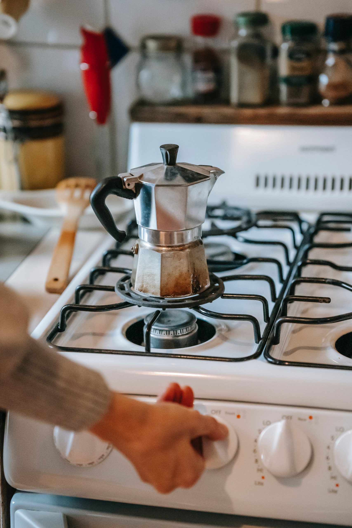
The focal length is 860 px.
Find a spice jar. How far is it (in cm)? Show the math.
Position in the image: (251, 61)
Opposite edges: (250, 105), (253, 11)
Apparent size = √((253 − 250)² + (105 − 11)²) = 94 px
Physical size ≈ 13.3 cm
Depth = focal length × physical size / apparent size = 860 × 13.3 / 94 = 121.7 cm
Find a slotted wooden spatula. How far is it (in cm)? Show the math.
Position in the image: (65, 243)
Opposite edges: (54, 293), (79, 178)
Apparent size = √((79 − 54)² + (293 − 178)²) = 118 px
Physical size ≈ 15.7 cm
Depth = focal length × physical size / apparent size = 860 × 15.7 / 118 = 114.4 cm
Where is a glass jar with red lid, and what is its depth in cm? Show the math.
Position in the image: (206, 59)
Opposite edges: (205, 14), (206, 103)
Apparent size = √((206 − 205)² + (103 − 14)²) = 89 px
Physical size ≈ 12.8 cm
Depth = focal length × physical size / apparent size = 860 × 12.8 / 89 = 123.7 cm
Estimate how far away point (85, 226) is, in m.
1.20
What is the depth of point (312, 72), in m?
1.20
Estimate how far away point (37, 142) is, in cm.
126.1
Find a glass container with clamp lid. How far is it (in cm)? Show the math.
Position in the image: (161, 70)
Opposite edges: (161, 35), (162, 104)
Apparent size = √((162 − 161)² + (104 − 35)²) = 69 px
Physical size ≈ 10.1 cm
Depth = focal length × physical size / apparent size = 860 × 10.1 / 69 = 125.9 cm
